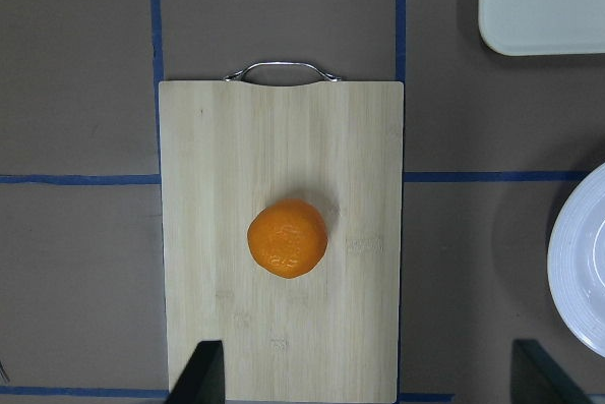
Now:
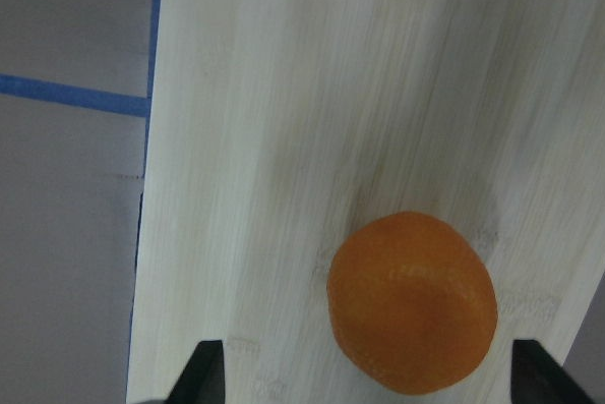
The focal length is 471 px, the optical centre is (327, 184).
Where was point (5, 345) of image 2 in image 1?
[98, 326]
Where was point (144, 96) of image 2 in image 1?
[158, 173]
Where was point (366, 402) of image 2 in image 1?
[298, 318]
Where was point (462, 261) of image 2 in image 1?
[301, 209]
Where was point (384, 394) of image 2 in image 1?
[307, 311]
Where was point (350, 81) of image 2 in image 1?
[248, 146]
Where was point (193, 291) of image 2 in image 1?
[194, 268]
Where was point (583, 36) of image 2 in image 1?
[347, 105]
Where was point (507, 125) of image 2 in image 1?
[326, 151]
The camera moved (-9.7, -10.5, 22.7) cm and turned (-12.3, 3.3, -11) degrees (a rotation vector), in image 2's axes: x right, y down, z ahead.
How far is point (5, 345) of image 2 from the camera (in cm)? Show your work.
In image 1: (98, 326)
Lens distortion: small
Without the rotation = (98, 326) rotated by (12.3, -3.3, 11) degrees = (58, 176)
Shift in y = 176 - 345 = -169 px
Pixels from centre = 176 - 184 = -8 px
Depth = (focal length * move down - pixels from centre * move ahead) / shift = (471 * (-10.5) - (-8) * 22.7) / (-169) = (-4945.5 - (-181.6)) / (-169) = -4763.9 / (-169) = 28.2 cm
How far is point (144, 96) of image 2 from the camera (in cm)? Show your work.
In image 1: (158, 173)
Lens distortion: small
Without the rotation = (158, 173) rotated by (12.3, -3.3, 11) degrees = (135, 32)
Shift in y = 32 - 96 = -64 px
Pixels from centre = 32 - 184 = -152 px
Depth = (focal length * move down - pixels from centre * move ahead) / shift = (471 * (-10.5) - (-152) * 22.7) / (-64) = (-4945.5 - (-3450.4)) / (-64) = -1495.1 / (-64) = 23.4 cm
